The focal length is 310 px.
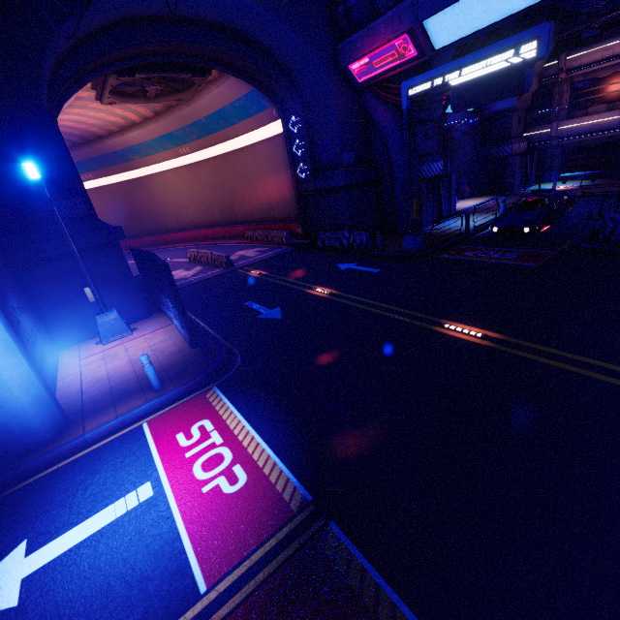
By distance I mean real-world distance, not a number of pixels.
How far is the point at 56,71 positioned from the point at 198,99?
1219 centimetres

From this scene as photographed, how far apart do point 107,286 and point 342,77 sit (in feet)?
53.4

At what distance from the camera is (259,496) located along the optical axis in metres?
5.11

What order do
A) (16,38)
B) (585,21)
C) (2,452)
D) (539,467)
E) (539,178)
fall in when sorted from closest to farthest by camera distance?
(539,467)
(2,452)
(16,38)
(585,21)
(539,178)

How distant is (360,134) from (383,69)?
3.48 meters

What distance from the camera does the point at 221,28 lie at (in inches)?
609

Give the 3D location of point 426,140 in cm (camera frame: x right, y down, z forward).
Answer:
(738, -1069, 1961)

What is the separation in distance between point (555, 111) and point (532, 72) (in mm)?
22577

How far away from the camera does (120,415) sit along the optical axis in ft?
24.7

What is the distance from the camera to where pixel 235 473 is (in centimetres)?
561

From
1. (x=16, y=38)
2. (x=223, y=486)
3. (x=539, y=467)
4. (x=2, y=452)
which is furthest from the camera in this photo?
(x=16, y=38)

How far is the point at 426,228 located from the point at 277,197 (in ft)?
41.1

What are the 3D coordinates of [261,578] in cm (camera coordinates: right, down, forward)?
(-64, 350, 404)

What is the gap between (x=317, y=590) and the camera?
3.82 metres

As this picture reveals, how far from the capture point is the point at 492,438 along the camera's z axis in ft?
17.4

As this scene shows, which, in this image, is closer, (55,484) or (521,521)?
(521,521)

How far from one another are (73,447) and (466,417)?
834cm

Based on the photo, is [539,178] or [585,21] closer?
[585,21]

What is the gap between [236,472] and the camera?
221 inches

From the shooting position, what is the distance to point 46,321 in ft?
38.1

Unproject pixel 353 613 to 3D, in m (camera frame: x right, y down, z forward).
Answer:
(0.50, 3.49, 3.56)

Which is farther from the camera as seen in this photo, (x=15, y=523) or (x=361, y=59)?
(x=361, y=59)

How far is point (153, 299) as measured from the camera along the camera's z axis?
48.6 feet
